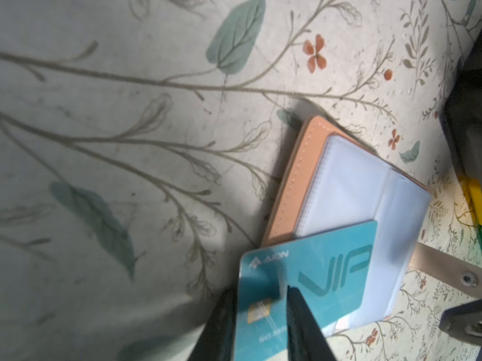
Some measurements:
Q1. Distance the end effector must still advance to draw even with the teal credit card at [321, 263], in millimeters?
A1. About 19mm

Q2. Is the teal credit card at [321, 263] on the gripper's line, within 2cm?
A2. Nope

